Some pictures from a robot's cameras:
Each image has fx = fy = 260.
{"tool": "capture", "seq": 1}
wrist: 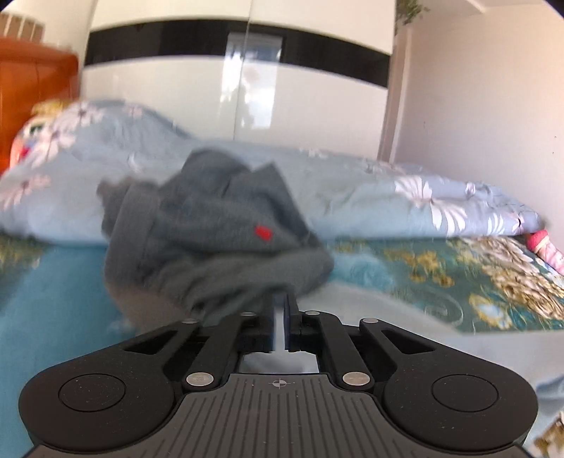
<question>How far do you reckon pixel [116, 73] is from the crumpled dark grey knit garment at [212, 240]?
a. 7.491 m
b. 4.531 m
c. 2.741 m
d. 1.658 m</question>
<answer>d</answer>
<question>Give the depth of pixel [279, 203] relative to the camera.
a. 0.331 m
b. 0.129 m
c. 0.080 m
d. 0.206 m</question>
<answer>a</answer>
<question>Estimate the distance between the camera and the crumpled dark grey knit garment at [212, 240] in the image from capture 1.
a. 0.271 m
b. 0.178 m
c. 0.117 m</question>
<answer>a</answer>
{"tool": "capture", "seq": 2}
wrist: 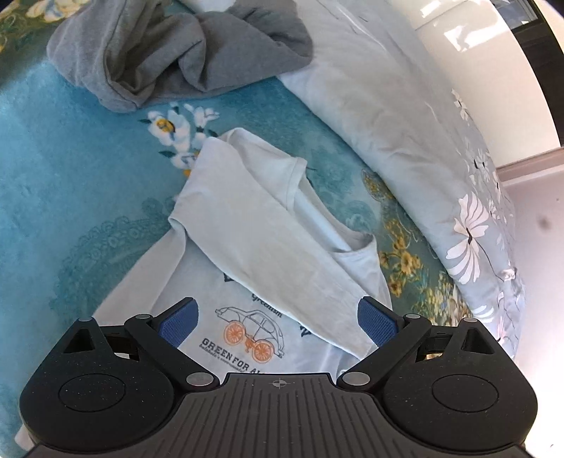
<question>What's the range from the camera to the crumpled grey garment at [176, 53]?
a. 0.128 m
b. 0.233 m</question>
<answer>b</answer>
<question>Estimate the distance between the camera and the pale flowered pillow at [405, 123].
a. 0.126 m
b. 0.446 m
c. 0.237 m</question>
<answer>b</answer>
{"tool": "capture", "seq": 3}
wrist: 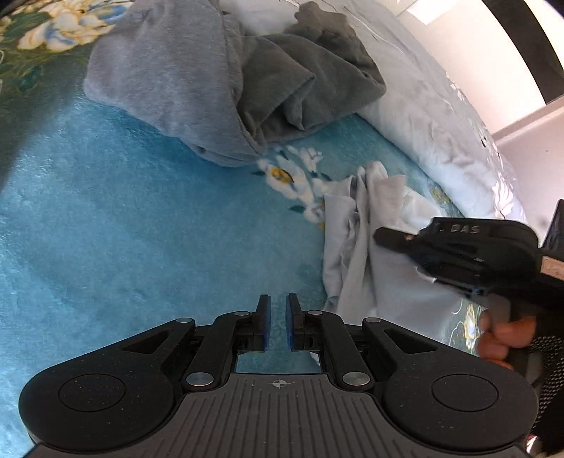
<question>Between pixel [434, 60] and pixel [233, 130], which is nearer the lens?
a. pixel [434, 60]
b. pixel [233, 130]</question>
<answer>b</answer>
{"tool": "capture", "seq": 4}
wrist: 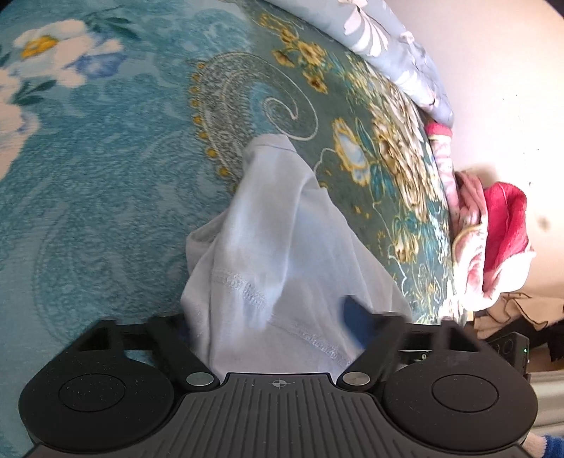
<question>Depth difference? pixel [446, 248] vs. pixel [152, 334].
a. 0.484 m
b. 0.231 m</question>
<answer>a</answer>
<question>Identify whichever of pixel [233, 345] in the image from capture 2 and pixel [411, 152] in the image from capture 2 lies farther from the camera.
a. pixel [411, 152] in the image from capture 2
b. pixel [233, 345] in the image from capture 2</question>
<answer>a</answer>
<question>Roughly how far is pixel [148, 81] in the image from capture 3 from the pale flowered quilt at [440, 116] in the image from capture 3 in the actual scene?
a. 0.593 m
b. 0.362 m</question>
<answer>a</answer>
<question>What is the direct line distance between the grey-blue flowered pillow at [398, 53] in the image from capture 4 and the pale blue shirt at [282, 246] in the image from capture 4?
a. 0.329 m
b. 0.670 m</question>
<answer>b</answer>
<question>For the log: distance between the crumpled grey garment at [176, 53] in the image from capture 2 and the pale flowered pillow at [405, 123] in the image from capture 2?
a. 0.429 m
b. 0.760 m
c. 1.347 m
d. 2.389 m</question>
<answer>a</answer>
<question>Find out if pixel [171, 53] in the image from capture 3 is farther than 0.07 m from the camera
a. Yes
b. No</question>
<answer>a</answer>
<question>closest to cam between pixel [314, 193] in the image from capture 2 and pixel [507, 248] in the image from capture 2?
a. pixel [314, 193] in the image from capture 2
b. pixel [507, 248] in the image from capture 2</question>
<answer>a</answer>
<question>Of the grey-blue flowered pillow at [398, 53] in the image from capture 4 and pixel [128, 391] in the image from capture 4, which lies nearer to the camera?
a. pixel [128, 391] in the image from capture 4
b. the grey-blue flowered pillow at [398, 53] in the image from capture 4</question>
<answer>a</answer>
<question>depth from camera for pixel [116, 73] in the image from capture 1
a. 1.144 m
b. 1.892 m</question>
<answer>a</answer>
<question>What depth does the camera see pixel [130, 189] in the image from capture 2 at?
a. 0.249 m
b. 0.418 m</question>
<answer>a</answer>
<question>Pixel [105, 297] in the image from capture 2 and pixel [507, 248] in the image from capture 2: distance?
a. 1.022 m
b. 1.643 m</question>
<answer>a</answer>
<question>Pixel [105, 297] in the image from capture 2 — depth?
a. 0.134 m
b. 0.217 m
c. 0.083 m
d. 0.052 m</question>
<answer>b</answer>
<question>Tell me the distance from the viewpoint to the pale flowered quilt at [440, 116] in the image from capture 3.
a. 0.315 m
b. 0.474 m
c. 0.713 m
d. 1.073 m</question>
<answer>b</answer>
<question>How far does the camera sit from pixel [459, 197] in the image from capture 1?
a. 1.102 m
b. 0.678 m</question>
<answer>b</answer>
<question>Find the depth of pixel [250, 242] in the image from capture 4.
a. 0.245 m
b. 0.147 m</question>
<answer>b</answer>
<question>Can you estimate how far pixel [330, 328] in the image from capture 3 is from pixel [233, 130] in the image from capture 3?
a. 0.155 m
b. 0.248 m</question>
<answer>a</answer>
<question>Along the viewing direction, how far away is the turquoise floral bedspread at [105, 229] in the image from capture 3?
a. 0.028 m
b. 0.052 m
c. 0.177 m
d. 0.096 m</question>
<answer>c</answer>
